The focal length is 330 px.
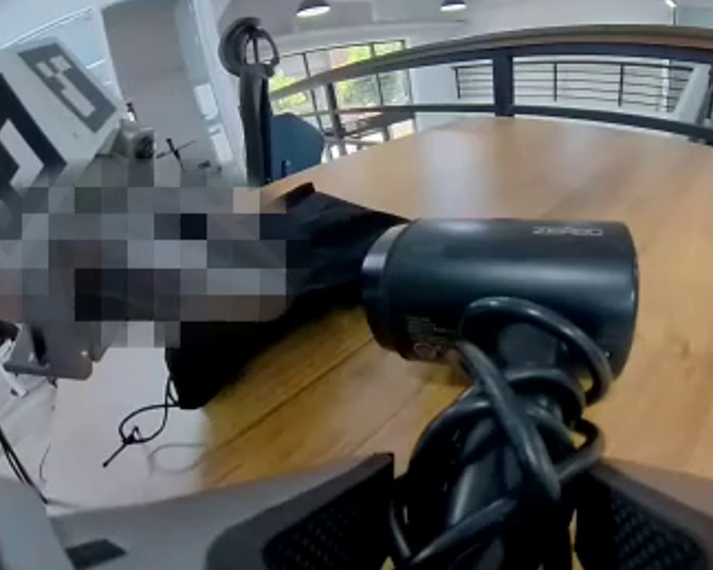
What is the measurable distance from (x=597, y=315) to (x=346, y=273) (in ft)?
0.65

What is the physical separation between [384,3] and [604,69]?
3965 mm

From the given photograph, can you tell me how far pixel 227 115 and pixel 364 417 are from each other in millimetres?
3904

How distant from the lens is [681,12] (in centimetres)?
265.9

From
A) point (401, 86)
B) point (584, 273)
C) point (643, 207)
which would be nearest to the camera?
point (584, 273)

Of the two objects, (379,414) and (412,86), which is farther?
(412,86)

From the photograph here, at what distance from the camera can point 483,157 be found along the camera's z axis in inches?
19.40

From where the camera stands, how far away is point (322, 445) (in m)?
0.17

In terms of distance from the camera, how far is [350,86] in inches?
238.00

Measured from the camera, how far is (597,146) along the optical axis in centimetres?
43.9

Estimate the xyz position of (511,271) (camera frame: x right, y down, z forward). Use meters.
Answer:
(0.056, -0.005, 0.113)

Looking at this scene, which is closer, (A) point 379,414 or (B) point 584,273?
(B) point 584,273

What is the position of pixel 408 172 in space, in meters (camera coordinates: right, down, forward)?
(0.073, -0.175, 0.504)

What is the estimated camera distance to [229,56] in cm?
87.3

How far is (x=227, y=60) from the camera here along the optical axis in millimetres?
873

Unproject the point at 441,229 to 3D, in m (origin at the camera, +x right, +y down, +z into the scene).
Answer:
(0.035, -0.024, 0.138)

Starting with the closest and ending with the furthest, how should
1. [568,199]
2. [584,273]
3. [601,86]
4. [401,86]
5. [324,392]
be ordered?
[584,273] < [324,392] < [568,199] < [601,86] < [401,86]

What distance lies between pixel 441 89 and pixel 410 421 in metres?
7.57

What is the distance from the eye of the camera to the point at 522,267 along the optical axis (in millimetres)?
111

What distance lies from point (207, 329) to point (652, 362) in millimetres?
248

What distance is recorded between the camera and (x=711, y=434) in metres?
0.08

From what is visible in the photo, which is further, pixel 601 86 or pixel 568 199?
pixel 601 86

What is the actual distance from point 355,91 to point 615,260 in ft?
23.12
